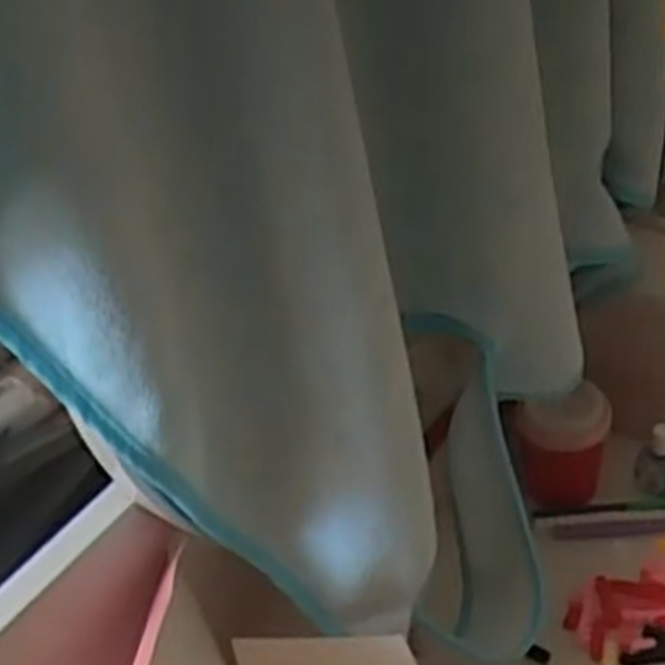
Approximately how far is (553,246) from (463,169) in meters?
0.061

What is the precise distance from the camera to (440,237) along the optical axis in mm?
457

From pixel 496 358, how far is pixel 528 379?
0.021 metres

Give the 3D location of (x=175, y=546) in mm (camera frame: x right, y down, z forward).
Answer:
(-66, 90, 445)

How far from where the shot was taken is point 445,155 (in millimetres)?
427

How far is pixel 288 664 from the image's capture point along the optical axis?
1.557 ft

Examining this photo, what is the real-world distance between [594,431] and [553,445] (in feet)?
0.088

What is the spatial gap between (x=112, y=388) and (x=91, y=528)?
0.277 feet

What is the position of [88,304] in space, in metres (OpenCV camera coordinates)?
(-0.074, -0.008, 0.328)

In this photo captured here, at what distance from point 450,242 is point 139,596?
0.203m

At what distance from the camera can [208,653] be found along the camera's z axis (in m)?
0.483

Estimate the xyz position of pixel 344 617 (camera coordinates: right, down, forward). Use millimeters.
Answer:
(6, 131, 477)

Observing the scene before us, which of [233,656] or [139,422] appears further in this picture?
[233,656]

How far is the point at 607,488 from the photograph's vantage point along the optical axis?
0.766m

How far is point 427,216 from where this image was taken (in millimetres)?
450

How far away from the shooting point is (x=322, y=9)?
332 mm

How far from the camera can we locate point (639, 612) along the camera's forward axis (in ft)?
2.008

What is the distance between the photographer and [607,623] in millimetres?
609

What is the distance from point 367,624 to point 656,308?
1.086 ft
